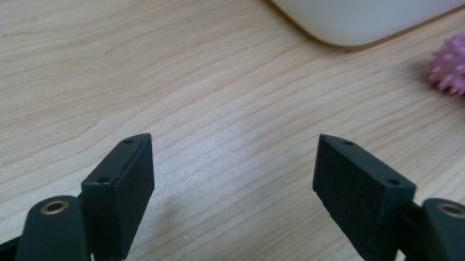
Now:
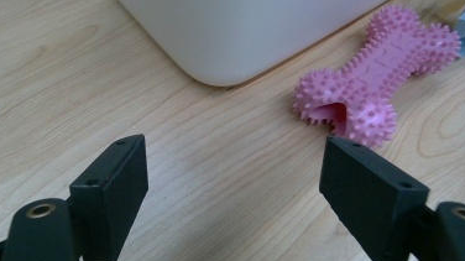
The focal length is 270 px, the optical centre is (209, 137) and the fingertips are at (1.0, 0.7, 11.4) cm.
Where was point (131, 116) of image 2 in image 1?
[242, 67]
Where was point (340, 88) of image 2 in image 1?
out of view
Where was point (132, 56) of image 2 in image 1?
[241, 10]
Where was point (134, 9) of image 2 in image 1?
out of view
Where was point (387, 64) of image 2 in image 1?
out of view
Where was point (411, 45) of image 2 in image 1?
out of view
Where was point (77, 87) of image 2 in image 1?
[182, 33]
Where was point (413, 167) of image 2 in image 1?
out of view
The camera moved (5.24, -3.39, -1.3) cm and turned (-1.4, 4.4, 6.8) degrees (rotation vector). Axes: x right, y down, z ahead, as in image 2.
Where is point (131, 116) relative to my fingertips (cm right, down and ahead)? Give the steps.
Same point in image 1: (242, 67)
Lens distortion: small
Corrected for the turn = (242, 67) rotated by (1.4, -4.4, -6.8) degrees = (212, 58)
Disparity in x = 212 - 131 = 81 px
Pixels from centre = 212 - 209 = 3 px
Depth = (focal length * move right - pixels from centre * move ahead) / disparity = (270 * 5.24 - 3 * (-1.3)) / 81 = (1414.8 - (-3.9)) / 81 = 1418.7 / 81 = 17.5 cm
Right of the camera = (x - centre x) * depth / focal length = (131 - 209) * 17.5 / 270 = -5.1 cm
Down from the camera = (y - centre y) * depth / focal length = (116 - 137) * 17.5 / 270 = -1.4 cm
From the fingertips = (right, down, depth) - fingertips = (-5.1, -1.4, 17.5) - (1.0, 0.7, 11.4) = (-6.1, -2.1, 6.1) cm
Between the fingers? no
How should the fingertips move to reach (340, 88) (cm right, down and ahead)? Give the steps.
Same point in image 1: out of view, so can't triangulate
Estimated depth: about 14.9 cm
Right of the camera = (x - centre x) * depth / focal length = (340 - 209) * 14.9 / 270 = 7.2 cm
Down from the camera = (y - centre y) * depth / focal length = (88 - 137) * 14.9 / 270 = -2.7 cm
From the fingertips = (right, down, depth) - fingertips = (7.2, -2.7, 14.9) - (1.0, 0.7, 11.4) = (6.2, -3.4, 3.5) cm
Between the fingers? no
